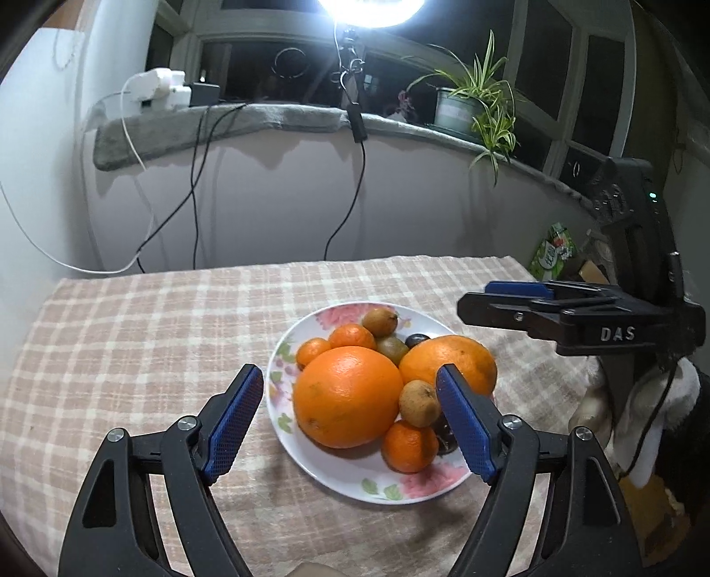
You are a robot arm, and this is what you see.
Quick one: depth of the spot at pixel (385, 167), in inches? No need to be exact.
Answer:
18 inches.
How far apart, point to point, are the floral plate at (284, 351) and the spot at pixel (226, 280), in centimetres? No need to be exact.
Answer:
15 centimetres.
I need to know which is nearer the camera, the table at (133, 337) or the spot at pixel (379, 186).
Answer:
The table at (133, 337).
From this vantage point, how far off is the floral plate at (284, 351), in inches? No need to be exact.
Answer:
8 inches.
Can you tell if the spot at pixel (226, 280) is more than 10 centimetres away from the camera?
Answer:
Yes.
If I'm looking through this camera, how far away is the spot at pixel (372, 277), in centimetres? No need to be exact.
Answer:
35 centimetres.
